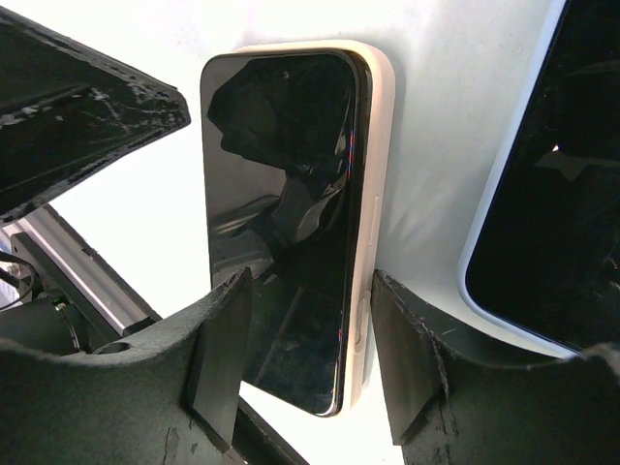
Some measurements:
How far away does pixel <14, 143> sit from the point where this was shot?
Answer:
4.3in
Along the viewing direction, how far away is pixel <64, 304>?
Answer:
11.9in
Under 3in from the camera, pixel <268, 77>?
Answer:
No
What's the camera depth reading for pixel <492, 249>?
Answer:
4.5in
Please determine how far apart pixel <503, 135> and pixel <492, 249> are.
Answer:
1.4in
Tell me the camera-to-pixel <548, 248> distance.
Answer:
4.2in
